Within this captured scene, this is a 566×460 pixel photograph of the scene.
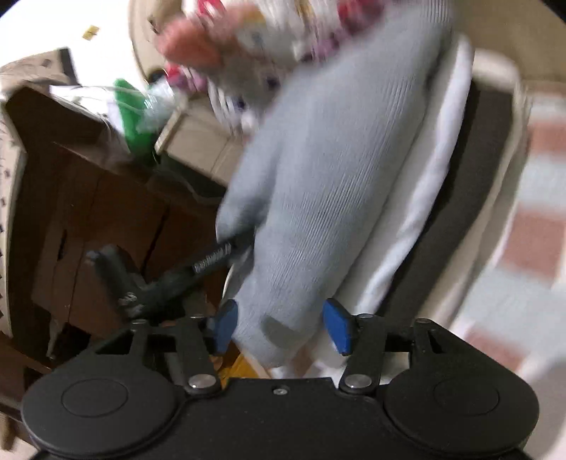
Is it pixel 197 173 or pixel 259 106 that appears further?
pixel 197 173

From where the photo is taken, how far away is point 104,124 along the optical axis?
56.5cm

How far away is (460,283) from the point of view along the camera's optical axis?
8.29 inches

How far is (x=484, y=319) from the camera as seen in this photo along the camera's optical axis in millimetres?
174

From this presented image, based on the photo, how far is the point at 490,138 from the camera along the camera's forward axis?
17.0 centimetres

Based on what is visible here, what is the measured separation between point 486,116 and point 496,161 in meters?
0.043

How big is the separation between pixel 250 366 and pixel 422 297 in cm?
40.6

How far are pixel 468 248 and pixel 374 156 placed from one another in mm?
146

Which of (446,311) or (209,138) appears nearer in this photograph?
(446,311)

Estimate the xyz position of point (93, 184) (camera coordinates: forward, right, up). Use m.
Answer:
(0.374, -0.326, 0.103)

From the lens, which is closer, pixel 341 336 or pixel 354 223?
pixel 341 336

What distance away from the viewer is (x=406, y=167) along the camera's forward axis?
0.594 feet

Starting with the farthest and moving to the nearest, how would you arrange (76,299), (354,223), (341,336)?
(76,299) > (354,223) > (341,336)

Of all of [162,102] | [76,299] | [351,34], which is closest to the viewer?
[351,34]

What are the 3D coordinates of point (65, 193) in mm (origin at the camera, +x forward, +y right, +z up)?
(349, -379, 89)

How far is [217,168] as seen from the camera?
67.6 centimetres

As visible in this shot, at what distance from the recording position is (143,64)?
0.730 meters

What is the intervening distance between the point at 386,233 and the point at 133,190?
0.410 meters

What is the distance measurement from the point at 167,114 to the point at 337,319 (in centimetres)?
68.0

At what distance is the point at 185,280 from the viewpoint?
0.221m

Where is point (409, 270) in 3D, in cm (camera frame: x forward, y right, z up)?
(19.5, 10.7, -2.3)

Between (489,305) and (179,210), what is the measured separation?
1.563ft

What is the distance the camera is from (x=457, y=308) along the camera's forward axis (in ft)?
0.667
